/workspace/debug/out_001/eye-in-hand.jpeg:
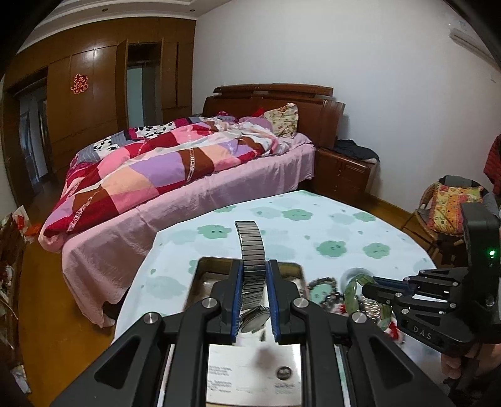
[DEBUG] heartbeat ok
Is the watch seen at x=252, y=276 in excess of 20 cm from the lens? no
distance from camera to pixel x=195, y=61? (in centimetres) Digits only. 254.9
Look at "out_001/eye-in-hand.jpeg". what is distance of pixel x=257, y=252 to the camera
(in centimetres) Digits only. 12.1
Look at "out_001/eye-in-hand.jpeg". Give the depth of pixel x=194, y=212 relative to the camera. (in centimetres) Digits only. 87.2
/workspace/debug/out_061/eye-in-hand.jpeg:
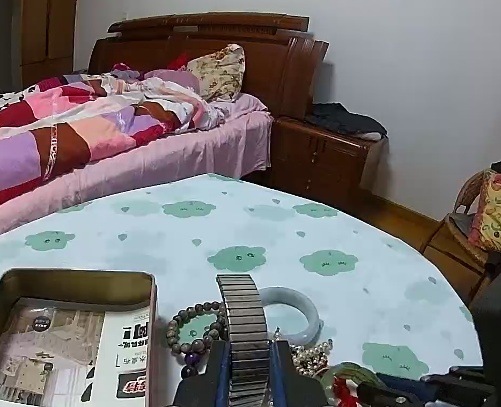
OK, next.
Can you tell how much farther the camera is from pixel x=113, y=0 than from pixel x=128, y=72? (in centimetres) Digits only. 46.2
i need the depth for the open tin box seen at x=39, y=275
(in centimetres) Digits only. 25.1
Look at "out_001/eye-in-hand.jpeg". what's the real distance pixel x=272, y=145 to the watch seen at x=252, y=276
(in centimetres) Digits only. 133.9
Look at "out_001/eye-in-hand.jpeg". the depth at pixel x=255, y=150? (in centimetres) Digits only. 126.2
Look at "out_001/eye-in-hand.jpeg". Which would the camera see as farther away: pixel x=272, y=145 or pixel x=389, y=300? pixel x=272, y=145
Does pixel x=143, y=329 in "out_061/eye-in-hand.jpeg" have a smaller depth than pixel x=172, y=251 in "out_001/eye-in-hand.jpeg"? yes
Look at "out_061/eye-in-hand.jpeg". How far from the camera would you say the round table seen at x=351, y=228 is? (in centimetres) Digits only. 44.2
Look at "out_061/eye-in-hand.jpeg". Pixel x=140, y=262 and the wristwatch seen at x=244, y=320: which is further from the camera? pixel x=140, y=262
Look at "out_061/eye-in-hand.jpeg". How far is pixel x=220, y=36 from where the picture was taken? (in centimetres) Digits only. 193.2
